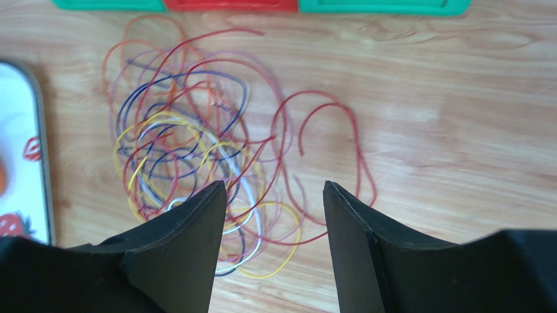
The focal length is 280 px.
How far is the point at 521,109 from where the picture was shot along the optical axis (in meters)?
0.227

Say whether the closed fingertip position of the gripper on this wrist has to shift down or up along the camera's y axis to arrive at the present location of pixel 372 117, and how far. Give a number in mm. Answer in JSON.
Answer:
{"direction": "up", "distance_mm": 52}

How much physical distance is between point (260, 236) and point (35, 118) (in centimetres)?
29.7

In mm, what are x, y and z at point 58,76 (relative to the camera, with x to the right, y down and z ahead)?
(-256, -94, 329)

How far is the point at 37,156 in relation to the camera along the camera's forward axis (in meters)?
0.356

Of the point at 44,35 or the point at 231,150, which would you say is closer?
the point at 231,150

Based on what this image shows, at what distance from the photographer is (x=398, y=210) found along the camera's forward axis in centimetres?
26.7

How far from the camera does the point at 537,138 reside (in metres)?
0.229

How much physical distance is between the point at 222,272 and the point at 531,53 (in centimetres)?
36.0

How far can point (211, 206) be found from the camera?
116 millimetres

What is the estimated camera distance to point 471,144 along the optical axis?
241 millimetres

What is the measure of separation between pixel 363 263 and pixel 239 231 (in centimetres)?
24.7

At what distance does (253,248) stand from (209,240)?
0.212 meters

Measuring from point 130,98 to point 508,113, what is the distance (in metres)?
0.365

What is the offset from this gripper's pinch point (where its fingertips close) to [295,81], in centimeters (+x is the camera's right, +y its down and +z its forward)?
(2.0, -8.8, 11.6)

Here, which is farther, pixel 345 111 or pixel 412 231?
pixel 345 111

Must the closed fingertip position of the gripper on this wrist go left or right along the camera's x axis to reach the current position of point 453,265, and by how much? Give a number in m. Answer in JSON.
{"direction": "right", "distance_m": 0.029}

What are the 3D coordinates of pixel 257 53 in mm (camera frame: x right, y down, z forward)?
(-17, -98, 269)

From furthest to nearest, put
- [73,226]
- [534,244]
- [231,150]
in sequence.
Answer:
[73,226] → [231,150] → [534,244]

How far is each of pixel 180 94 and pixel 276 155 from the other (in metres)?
0.120

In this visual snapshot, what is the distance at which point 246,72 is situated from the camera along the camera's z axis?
27.5 cm

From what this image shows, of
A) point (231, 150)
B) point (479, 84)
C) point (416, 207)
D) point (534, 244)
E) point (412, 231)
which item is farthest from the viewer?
point (231, 150)

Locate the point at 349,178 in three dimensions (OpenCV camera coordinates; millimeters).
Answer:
(72, 22, 272)

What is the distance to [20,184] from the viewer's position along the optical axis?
37.4cm

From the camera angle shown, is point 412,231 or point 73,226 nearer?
point 412,231

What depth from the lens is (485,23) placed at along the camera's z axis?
22.1cm

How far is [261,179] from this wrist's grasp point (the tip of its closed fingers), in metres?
0.145
